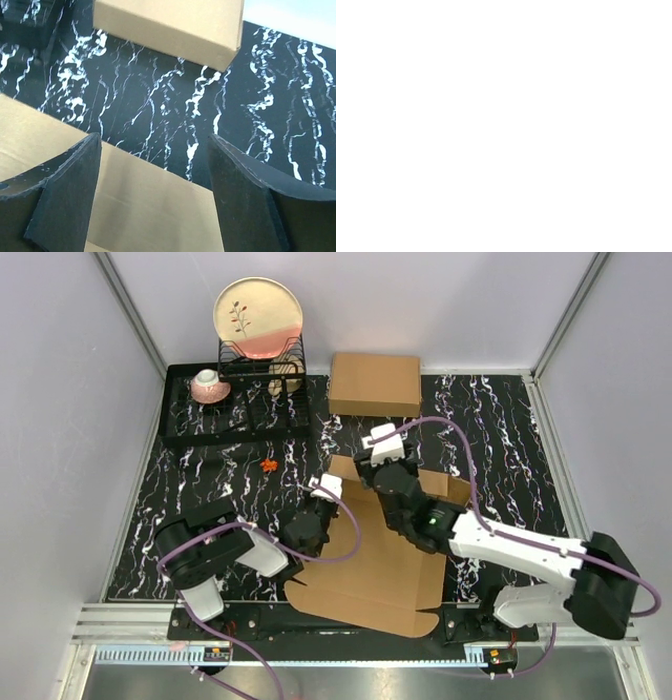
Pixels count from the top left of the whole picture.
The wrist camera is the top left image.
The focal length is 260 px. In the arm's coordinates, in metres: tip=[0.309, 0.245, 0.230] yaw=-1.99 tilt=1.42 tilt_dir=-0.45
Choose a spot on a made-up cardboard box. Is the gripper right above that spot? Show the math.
Made-up cardboard box: at (170, 7)
Where the gripper would land: (142, 164)
Error right in the image: about 0.058 m
Error up in the image: about 0.327 m
Image right, in the arm's axes = (cos(yaw), sin(yaw)) = (cos(-1.99), sin(-1.99)) = (-0.407, -0.913)
Image up, in the arm's axes = (-sin(yaw), cos(yaw)) = (0.913, -0.407)
Move = error right * image right + error up * image up = 0.058 * (-0.407, -0.913) + 0.327 * (0.913, -0.407) = (0.275, -0.186) m
Target = tip + move = (0.309, 0.245) + (0.275, -0.186) = (0.584, 0.059) m
Distance to move = sqrt(0.275^2 + (-0.186)^2) = 0.332 m
Lined up (within 0.02 m)? 0.332 >= 0.02, so no
